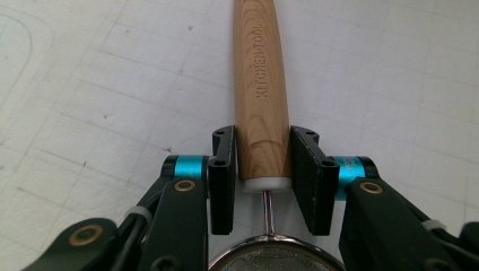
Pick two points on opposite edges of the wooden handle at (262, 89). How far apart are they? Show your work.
Physical span ≈ 2.0 cm
Edge pixels: (235, 91), (284, 88)
Span in the image = sqrt((284 - 235)^2 + (91 - 88)^2) = 49 px
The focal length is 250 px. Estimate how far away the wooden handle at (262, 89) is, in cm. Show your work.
Distance = focal length * physical span / span in the image = 250 * 2.0 / 49 = 10.2 cm
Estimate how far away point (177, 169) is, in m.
0.08
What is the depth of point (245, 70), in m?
0.10
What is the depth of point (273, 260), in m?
0.08
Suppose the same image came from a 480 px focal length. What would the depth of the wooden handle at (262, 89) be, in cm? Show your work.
Distance = focal length * physical span / span in the image = 480 * 2.0 / 49 = 19.6 cm
